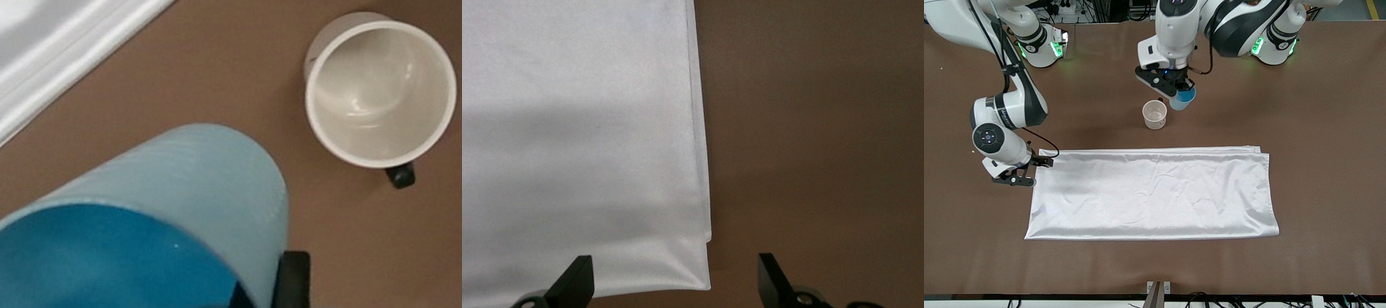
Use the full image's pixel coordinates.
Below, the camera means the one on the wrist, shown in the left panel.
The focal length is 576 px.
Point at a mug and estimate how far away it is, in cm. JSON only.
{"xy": [379, 92], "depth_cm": 44.5}
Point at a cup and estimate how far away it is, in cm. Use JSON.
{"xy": [130, 261], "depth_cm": 19.3}
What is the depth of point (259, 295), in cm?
12.6
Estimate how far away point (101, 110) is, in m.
0.43
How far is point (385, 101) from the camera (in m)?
0.45
